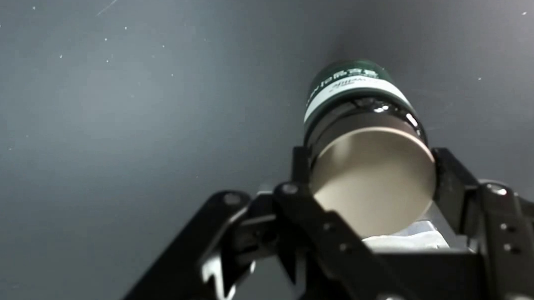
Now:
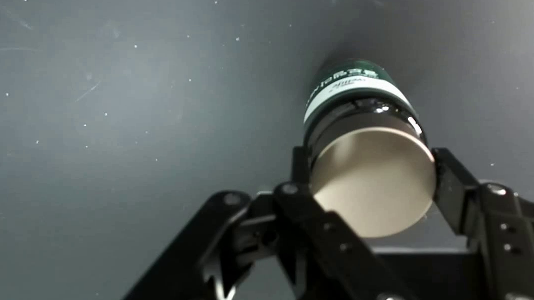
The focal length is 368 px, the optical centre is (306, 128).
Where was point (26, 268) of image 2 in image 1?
[48, 189]
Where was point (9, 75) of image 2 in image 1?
out of view
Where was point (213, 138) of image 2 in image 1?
[225, 53]
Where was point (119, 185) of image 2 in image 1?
[136, 102]
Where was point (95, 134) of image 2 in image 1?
[115, 49]
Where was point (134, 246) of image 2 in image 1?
[151, 165]
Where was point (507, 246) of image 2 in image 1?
on the gripper
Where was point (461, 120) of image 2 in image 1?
[450, 35]
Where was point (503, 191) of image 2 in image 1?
on the gripper
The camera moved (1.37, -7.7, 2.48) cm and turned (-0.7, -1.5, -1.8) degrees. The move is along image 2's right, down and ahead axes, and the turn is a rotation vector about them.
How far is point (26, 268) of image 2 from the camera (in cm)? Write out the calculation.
Same point in image 1: (48, 189)
Lens distortion: small
With the camera's turn undone = (48, 189) rotated by (0.7, 1.5, 1.8) degrees = (61, 176)
Parallax in y = 176 − 268 = -92 px
Pixels from centre = 176 − 128 = 48 px
Depth = (focal length × move down − pixels from centre × move ahead) / parallax = (368 × (-7.7) − 48 × 2.48) / (-92) = (-2833.6 − 119.04) / (-92) = -2952.64 / (-92) = 32.1 cm
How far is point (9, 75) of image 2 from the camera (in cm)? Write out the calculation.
Same point in image 1: out of view, so can't triangulate
Estimated depth ≈ 25.4 cm
